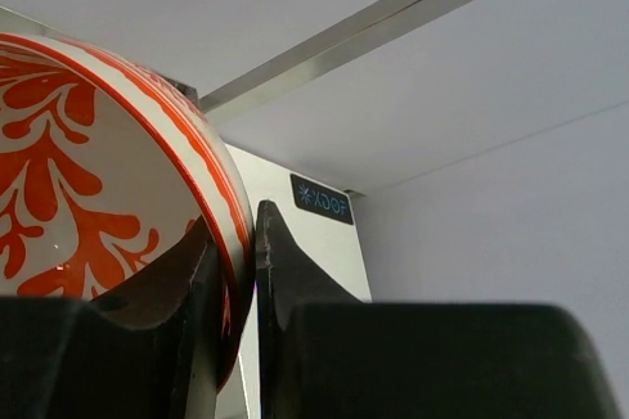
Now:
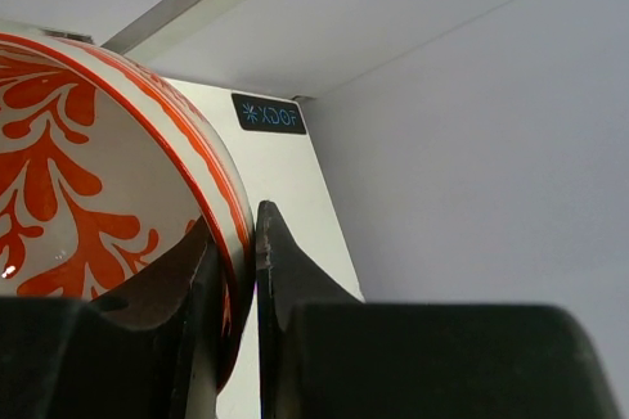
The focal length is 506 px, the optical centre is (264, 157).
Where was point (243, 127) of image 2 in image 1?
[297, 205]
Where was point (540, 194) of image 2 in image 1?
[583, 313]
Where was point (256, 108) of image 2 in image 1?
[311, 191]
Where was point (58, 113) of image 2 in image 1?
moved
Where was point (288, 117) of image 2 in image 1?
[338, 206]
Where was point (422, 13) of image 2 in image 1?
[472, 124]
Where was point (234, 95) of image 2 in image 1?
[293, 176]
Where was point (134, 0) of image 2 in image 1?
[224, 75]
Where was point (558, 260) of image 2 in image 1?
hidden
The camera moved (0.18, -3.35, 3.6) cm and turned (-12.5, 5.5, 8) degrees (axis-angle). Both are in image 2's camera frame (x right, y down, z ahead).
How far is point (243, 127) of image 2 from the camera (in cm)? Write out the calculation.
Match in image 1: (297, 205)
Lens distortion: small
Corrected for the turn = (297, 205) rotated by (12.5, -5.5, -8) degrees = (247, 93)
Disparity in y = 93 - 127 = -34 px
Pixels from centre = 93 - 157 = -64 px
Depth = (focal length × move down - pixels from centre × move ahead) / disparity = (506 × (-3.35) - (-64) × 3.6) / (-34) = (-1695.1 - (-230.4)) / (-34) = -1464.7 / (-34) = 43.1 cm
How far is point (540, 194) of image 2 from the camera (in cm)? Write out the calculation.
Match in image 1: (583, 313)
Lens distortion: small
Corrected for the turn = (583, 313) rotated by (12.5, -5.5, -8) degrees = (520, 155)
Disparity in y = 155 - 194 = -39 px
Pixels from centre = 155 - 157 = -2 px
Depth = (focal length × move down - pixels from centre × move ahead) / disparity = (506 × (-3.35) - (-2) × 3.6) / (-39) = (-1695.1 - (-7.2)) / (-39) = -1687.9 / (-39) = 43.3 cm
